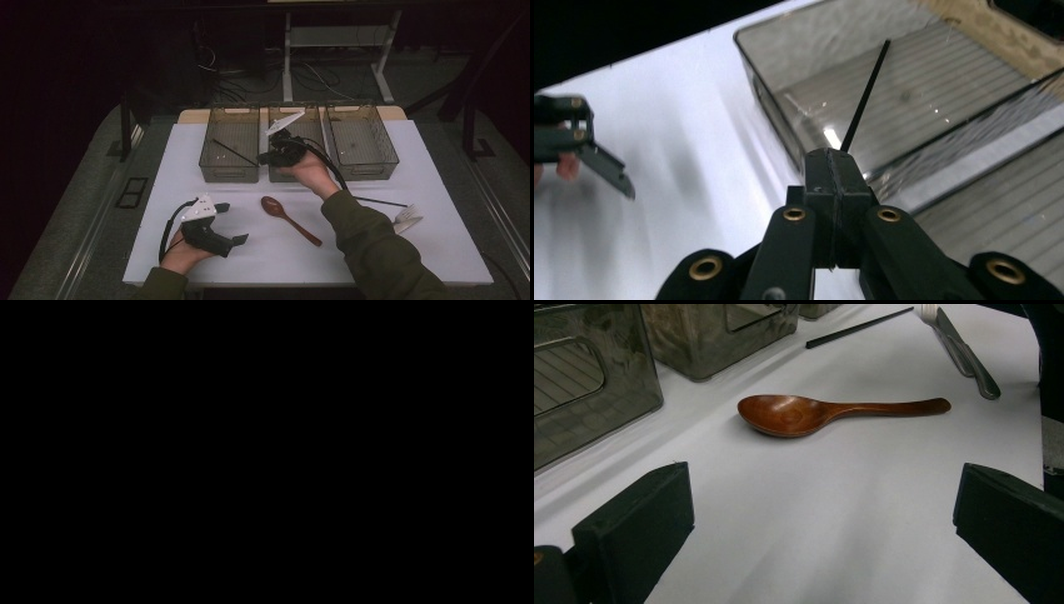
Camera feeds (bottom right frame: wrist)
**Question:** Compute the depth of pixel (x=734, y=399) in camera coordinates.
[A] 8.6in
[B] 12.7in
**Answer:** [A]

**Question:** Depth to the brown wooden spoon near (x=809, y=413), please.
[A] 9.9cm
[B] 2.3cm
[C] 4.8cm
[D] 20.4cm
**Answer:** [D]

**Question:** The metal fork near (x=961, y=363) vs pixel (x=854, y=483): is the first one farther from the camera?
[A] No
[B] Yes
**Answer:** [B]

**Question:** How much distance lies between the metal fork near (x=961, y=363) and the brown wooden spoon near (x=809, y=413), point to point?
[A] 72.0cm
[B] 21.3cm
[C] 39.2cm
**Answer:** [B]

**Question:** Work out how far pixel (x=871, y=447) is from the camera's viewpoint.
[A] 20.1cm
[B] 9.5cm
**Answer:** [A]

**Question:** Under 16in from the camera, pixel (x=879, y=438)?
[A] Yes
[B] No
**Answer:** [A]

